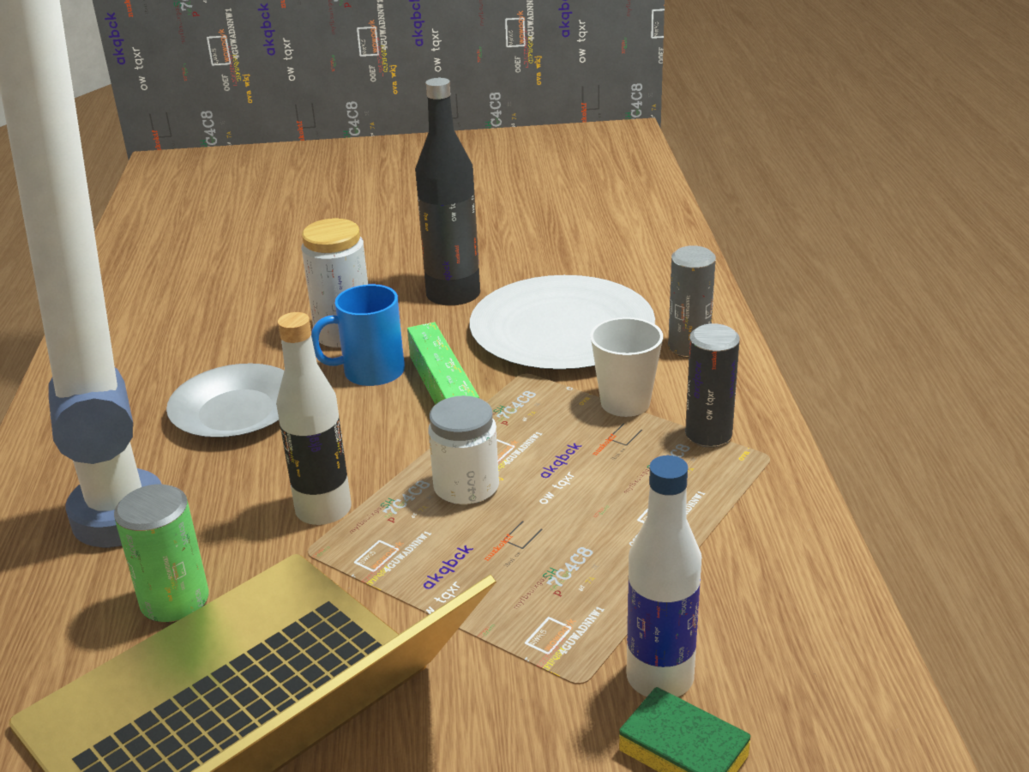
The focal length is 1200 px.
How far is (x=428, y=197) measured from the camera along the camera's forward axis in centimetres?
156.5

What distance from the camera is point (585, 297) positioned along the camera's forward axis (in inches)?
64.27

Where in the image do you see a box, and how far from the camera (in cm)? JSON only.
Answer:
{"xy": [437, 364], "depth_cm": 143.5}

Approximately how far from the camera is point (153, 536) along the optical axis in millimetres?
1088

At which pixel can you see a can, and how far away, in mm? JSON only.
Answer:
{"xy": [689, 295], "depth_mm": 1458}

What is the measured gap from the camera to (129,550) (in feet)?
3.618

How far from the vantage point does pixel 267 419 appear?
4.642 ft

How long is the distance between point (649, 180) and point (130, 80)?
0.916m

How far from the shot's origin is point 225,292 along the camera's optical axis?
170.1cm

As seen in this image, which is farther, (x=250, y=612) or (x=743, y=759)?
(x=250, y=612)

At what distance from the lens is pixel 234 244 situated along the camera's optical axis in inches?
72.08

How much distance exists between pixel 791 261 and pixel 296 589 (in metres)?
2.227

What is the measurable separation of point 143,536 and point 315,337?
42.9 centimetres

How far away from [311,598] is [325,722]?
0.210 metres

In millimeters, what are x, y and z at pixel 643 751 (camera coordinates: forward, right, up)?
(981, 105, -298)

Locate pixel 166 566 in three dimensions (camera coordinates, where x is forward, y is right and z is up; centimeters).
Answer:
(111.0, -32.0, -16.6)

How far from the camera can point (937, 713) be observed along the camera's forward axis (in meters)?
1.024

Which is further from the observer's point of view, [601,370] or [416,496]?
[601,370]

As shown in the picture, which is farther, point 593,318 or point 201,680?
point 593,318
